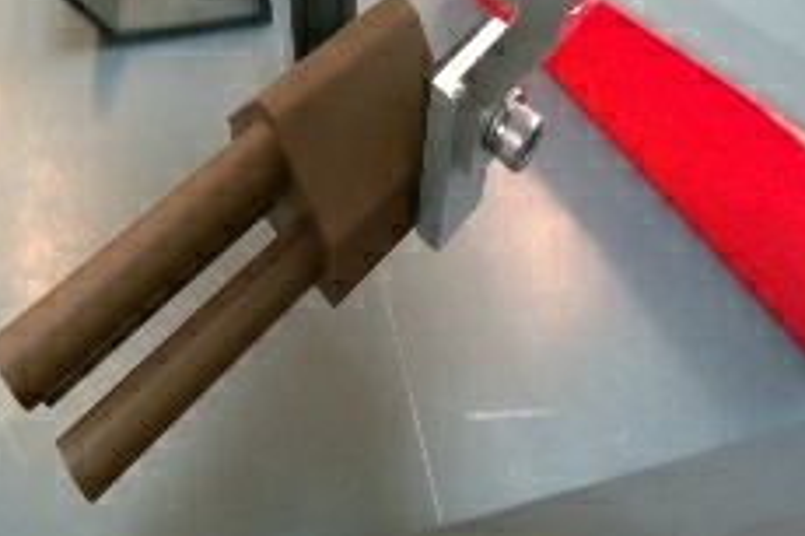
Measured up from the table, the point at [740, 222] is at 16 mm.
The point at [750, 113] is 45 mm above the table.
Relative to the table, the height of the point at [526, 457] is 0 mm.
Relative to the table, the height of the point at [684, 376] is 0 mm.
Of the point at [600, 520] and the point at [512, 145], the point at [600, 520] is lower.
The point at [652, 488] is 15 mm above the table.
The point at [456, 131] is 91 mm above the table.
